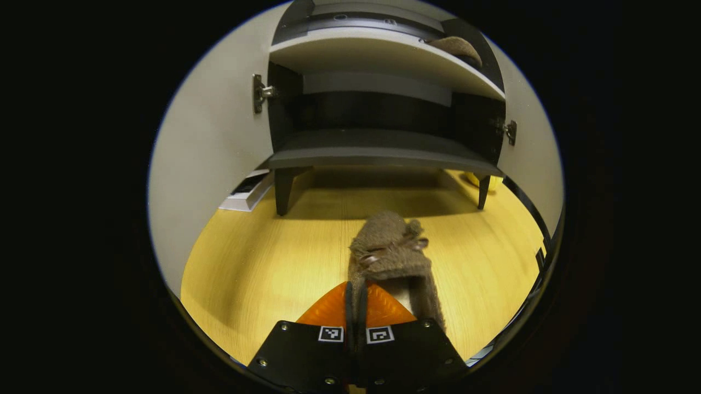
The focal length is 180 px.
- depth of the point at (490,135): 291mm.
